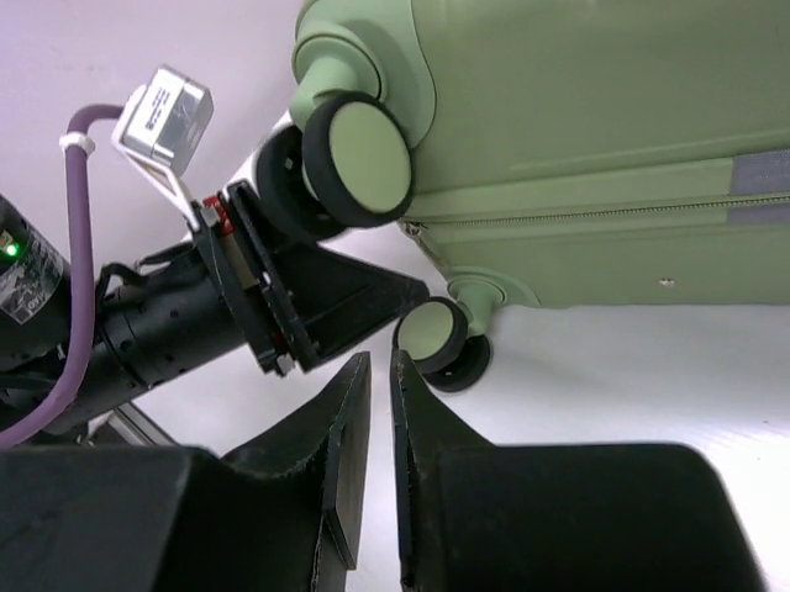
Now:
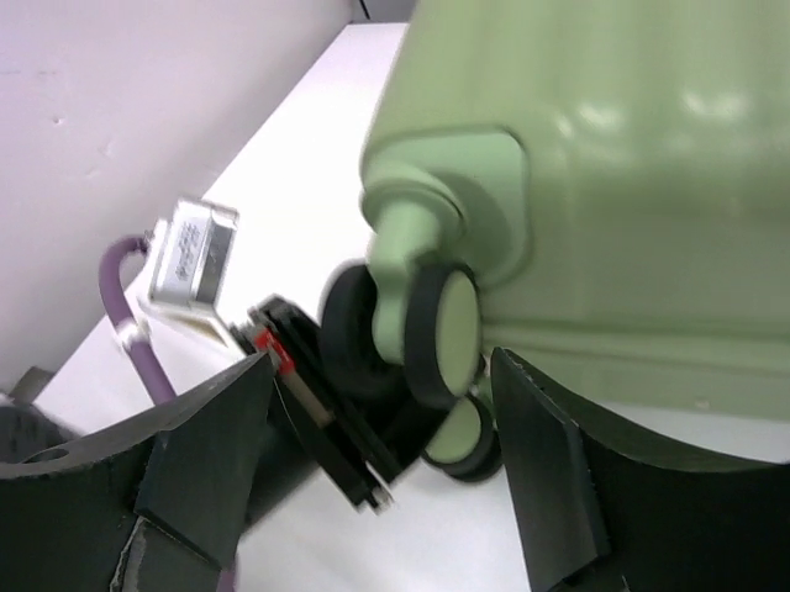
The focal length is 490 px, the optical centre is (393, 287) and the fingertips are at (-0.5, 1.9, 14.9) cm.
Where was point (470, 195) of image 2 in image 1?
[375, 39]
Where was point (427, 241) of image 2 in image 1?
[338, 83]
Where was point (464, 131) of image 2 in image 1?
out of view
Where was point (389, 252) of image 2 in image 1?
[303, 94]
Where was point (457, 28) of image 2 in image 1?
out of view
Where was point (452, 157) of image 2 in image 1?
[355, 5]
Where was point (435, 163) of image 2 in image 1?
[342, 14]
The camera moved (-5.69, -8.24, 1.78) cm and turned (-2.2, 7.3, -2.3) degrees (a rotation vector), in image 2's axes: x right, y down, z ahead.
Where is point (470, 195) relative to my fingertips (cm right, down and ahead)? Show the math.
Match in image 1: (375, 39)
Lens distortion: small
Without the rotation = (375, 39) rotated by (2.2, -7.3, 2.3) degrees = (322, 10)
Shift in y = 10 - 195 = -185 px
Pixels from centre = 10 - 287 = -277 px
Depth = (focal length × move down - pixels from centre × move ahead) / shift = (490 × (-8.24) - (-277) × 1.78) / (-185) = (-4037.6 - (-493.06)) / (-185) = -3544.54 / (-185) = 19.2 cm
Right of the camera = (x - centre x) × depth / focal length = (470 - 393) × 19.2 / 490 = 3.0 cm
Down from the camera = (y - centre y) × depth / focal length = (195 - 287) × 19.2 / 490 = -3.6 cm
Offset = (right, down, depth) - fingertips = (3.0, -3.6, 19.2) - (-0.5, 1.9, 14.9) = (3.5, -5.5, 4.3) cm
Between the fingers? no
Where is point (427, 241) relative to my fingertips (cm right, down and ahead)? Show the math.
Match in image 1: (338, 83)
Lens distortion: small
Without the rotation = (338, 83) rotated by (2.2, -7.3, 2.3) degrees = (281, 52)
Shift in y = 52 - 241 = -189 px
Pixels from centre = 52 - 287 = -235 px
Depth = (focal length × move down - pixels from centre × move ahead) / shift = (490 × (-8.24) - (-235) × 1.78) / (-189) = (-4037.6 - (-418.3)) / (-189) = -3619.3 / (-189) = 19.1 cm
Right of the camera = (x - centre x) × depth / focal length = (427 - 393) × 19.1 / 490 = 1.3 cm
Down from the camera = (y - centre y) × depth / focal length = (241 - 287) × 19.1 / 490 = -1.8 cm
Offset = (right, down, depth) - fingertips = (1.3, -1.8, 19.1) - (-0.5, 1.9, 14.9) = (1.8, -3.7, 4.2) cm
Between the fingers? no
